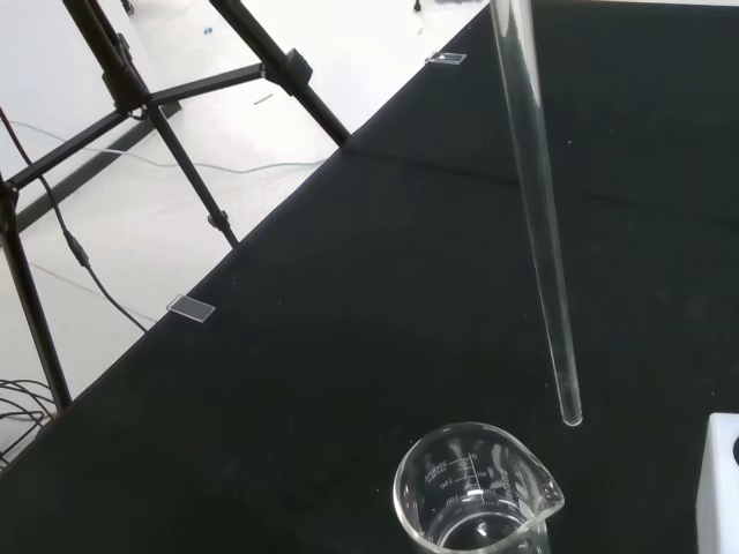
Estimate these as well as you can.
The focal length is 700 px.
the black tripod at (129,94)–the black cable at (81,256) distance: 25.5 centimeters.
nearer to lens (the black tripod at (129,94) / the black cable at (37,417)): The black tripod.
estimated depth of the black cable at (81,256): 95.1 centimeters.
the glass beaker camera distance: 37.9 centimeters.
